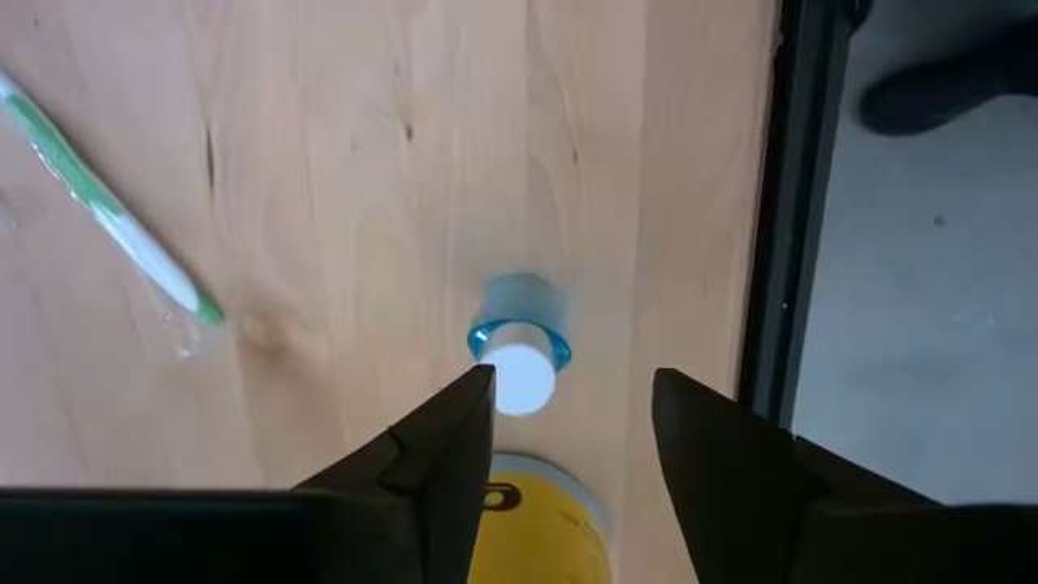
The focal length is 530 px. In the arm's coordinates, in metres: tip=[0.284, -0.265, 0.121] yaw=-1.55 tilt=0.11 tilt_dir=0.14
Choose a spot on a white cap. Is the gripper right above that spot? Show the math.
White cap: at (516, 354)
Going straight down, the gripper lands at: (551, 271)
Error right in the image ≈ -0.012 m
Error up in the image ≈ -0.007 m
Image right, in the arm's axes = (cos(yaw), sin(yaw)) = (cos(-1.55), sin(-1.55)) = (0.021, -1.000)
Image up, in the arm's axes = (-sin(yaw), cos(yaw)) = (1.000, 0.021)
Move = error right · image right + error up · image up = -0.012 · (0.021, -1.000) + (-0.007) · (1.000, 0.021) = (-0.007, 0.012) m
Target = tip + move = (0.284, -0.265) + (-0.007, 0.012) = (0.277, -0.253) m
Length of the move = √((-0.007)² + 0.012²) = 0.014 m
Lined up (within 0.02 m)? 0.014 < 0.02, so yes
